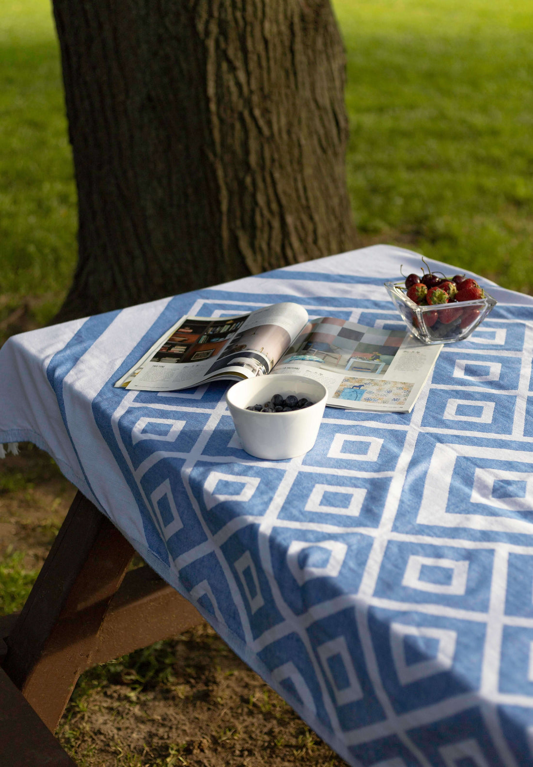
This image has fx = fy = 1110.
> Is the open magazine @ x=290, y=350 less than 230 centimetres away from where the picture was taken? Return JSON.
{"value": true}
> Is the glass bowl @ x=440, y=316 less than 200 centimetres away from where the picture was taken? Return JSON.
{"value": true}
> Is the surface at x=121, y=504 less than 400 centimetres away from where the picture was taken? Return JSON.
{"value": true}
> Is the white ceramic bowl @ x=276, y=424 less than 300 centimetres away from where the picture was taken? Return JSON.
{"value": true}
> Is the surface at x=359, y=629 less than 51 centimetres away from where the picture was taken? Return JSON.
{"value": false}
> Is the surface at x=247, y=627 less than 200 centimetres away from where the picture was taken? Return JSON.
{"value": true}
